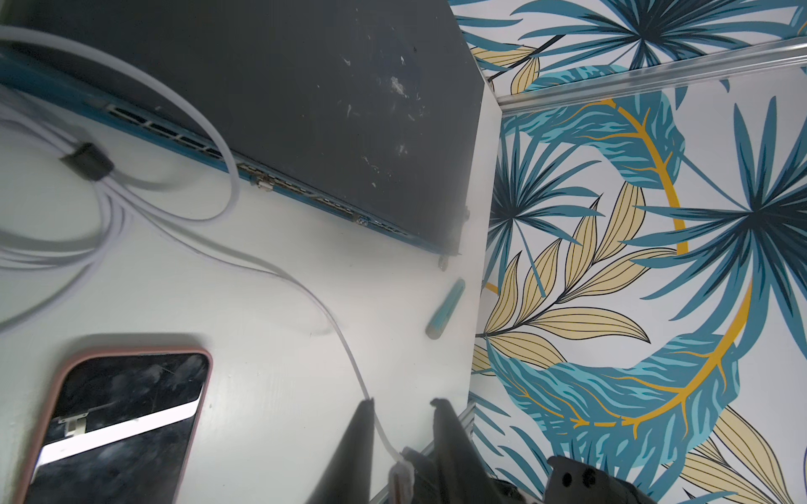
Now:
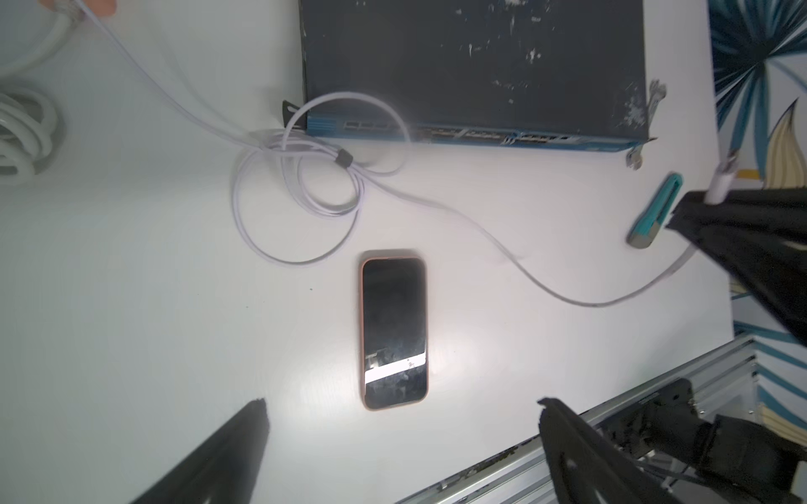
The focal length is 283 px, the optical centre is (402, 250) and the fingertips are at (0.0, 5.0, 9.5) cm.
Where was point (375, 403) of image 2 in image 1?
out of view
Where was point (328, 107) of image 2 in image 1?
[76, 66]
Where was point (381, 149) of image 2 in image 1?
[187, 172]
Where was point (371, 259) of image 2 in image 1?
[93, 357]
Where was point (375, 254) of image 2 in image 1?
[107, 347]
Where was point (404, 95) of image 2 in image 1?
[234, 118]
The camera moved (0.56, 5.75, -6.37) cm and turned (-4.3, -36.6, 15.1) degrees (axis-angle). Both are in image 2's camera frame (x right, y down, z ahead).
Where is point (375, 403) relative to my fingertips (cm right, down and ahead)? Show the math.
Same point in image 1: out of view, so can't triangulate
Depth by eye ~ 29.3 cm
Right of the camera ~ -2.9 cm
Down from the camera ~ 14.9 cm
Offset = (right, down, depth) - fingertips = (-2.9, 14.9, 29.3) - (0.0, 5.0, 9.5) = (-2.9, 9.9, 19.8) cm
If I closed now, would that point be between the fingertips? no
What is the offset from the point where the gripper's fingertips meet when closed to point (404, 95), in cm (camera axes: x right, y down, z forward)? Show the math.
Same point in image 1: (234, 118)
Lens distortion: small, but non-square pixels can throw off triangulation
Depth by eye ~ 26.8 cm
Right of the camera ~ 0.1 cm
Down from the camera ~ -13.8 cm
Offset = (right, down, depth) - fingertips = (0.1, -13.8, 26.8) - (0.0, 5.0, 9.5) = (0.1, -18.8, 17.3) cm
If I closed now, would that point be between the fingertips? no
